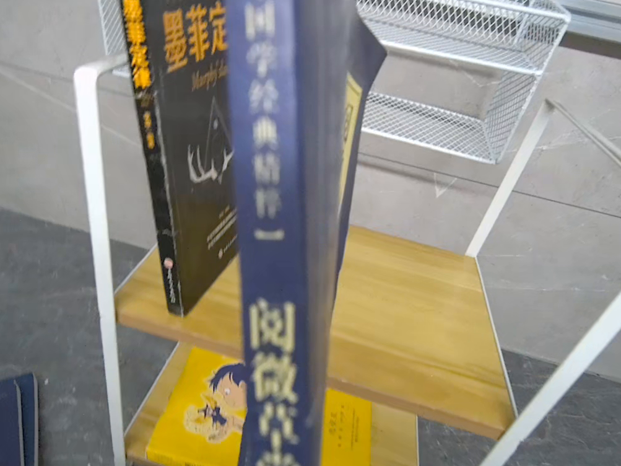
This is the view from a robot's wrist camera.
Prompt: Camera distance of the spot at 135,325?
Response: 290 mm

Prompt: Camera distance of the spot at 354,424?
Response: 427 mm

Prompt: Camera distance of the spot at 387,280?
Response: 377 mm

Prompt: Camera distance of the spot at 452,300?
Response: 371 mm

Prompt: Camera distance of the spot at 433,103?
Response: 541 mm

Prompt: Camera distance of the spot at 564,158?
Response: 547 mm

